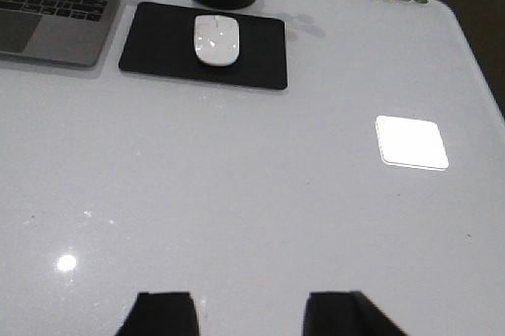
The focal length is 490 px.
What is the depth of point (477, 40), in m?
1.295
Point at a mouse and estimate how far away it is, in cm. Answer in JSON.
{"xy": [216, 32], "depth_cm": 62.5}
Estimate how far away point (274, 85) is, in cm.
60.7
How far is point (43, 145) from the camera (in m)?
0.499
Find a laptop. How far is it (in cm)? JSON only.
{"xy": [35, 16], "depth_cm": 62.2}
